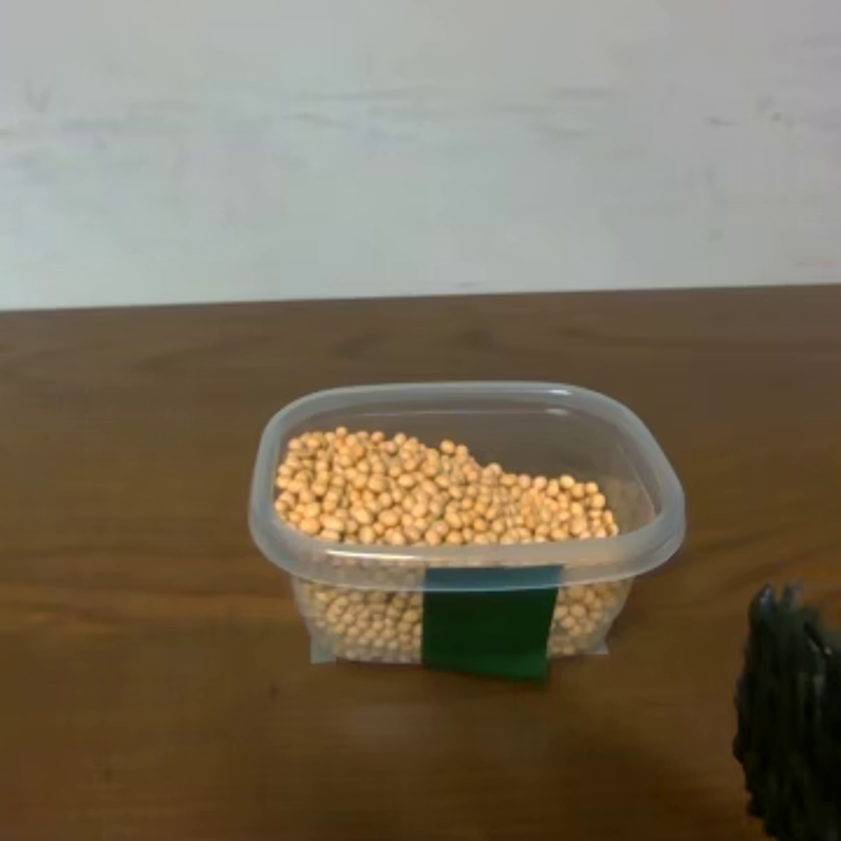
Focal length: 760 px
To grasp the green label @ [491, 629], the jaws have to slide right.
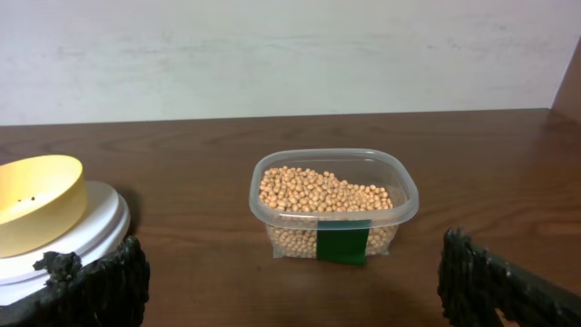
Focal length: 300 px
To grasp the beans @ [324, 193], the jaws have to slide right.
